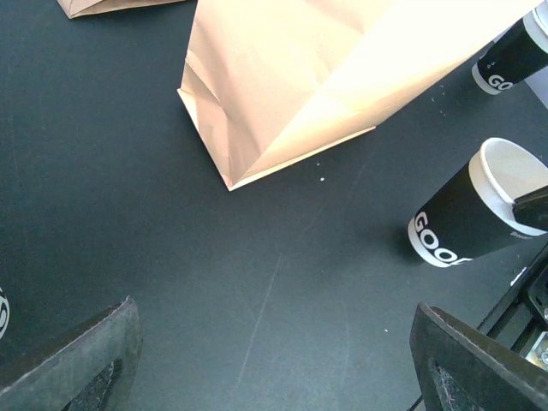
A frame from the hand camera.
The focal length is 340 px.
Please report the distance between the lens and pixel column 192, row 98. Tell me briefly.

30.9 centimeters, roughly.

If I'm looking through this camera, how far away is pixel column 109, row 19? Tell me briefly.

It's roughly 33.5 centimeters from the lens.

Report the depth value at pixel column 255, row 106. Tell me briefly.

Approximately 22.1 centimeters.

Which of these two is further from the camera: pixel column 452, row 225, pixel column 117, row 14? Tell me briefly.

Probably pixel column 117, row 14.

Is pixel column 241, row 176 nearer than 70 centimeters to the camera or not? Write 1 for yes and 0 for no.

1

